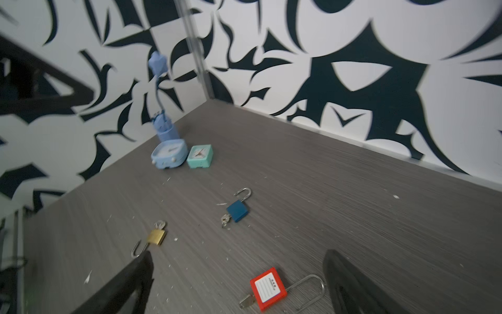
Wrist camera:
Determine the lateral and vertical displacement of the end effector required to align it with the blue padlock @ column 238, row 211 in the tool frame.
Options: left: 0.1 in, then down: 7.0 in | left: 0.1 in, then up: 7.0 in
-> left: 0.1 in, then down: 7.0 in
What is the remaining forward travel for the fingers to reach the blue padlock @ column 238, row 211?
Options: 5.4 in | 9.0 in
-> 9.0 in
